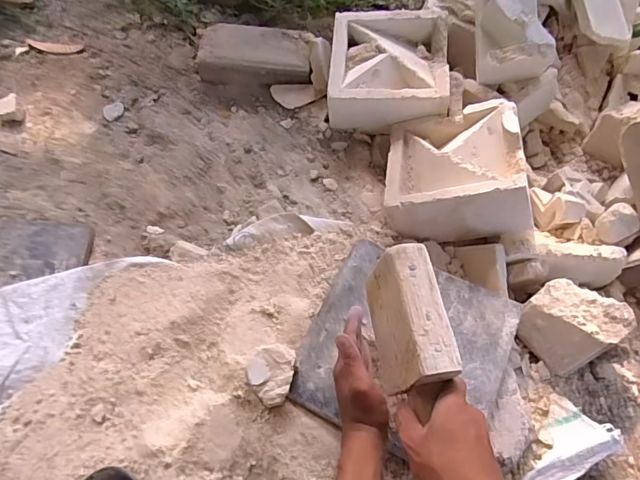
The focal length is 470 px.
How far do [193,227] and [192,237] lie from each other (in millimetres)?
20

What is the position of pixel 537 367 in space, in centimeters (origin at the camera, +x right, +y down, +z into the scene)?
(30.3, 17.7, 65.8)

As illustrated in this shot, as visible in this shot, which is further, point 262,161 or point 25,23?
point 25,23

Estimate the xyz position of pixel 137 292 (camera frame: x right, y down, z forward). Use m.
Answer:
(-0.265, 0.076, 0.684)

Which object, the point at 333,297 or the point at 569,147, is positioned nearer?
the point at 333,297

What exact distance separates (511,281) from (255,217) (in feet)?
1.288

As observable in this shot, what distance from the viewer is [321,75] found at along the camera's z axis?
0.847m

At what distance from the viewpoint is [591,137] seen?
0.864m

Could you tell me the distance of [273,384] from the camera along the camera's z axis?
1.816ft

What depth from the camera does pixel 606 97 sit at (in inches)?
35.86

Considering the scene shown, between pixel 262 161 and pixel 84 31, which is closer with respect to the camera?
pixel 262 161

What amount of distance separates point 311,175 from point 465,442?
501 mm

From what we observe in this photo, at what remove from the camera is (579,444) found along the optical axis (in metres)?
0.598

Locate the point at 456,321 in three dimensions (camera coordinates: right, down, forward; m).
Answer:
(0.180, 0.108, 0.623)

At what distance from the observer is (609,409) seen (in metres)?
0.650

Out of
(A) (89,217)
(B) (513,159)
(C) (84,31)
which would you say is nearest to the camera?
(B) (513,159)

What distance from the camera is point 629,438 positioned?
0.635m

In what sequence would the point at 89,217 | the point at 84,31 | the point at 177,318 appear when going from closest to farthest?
the point at 177,318
the point at 89,217
the point at 84,31

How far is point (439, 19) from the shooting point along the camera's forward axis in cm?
83.4

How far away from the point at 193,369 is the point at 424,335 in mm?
310

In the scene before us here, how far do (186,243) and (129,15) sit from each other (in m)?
0.604

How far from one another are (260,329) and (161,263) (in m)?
0.204

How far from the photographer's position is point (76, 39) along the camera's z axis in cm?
98.1
